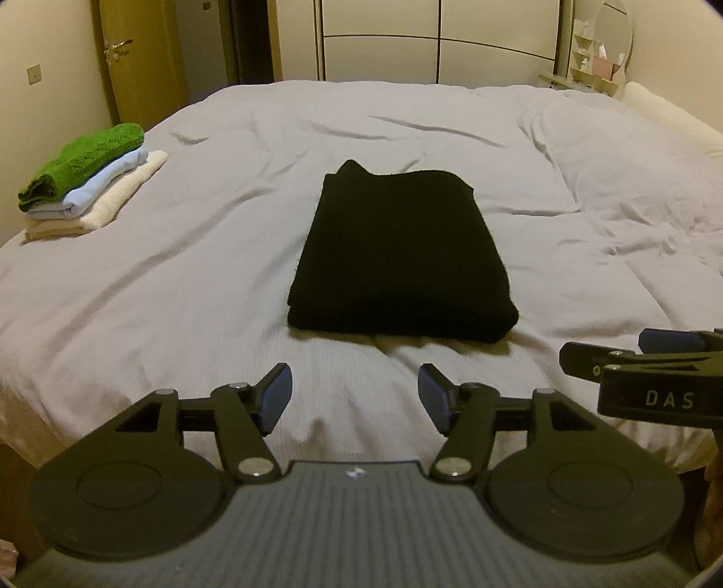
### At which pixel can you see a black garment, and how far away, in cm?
column 399, row 254, 31.9 centimetres

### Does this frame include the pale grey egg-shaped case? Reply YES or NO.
NO

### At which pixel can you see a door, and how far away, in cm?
column 132, row 63, 132.5 centimetres

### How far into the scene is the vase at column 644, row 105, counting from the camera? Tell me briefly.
I can't tell, because I don't see any vase.

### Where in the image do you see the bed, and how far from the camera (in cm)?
column 565, row 281, 34.0 centimetres

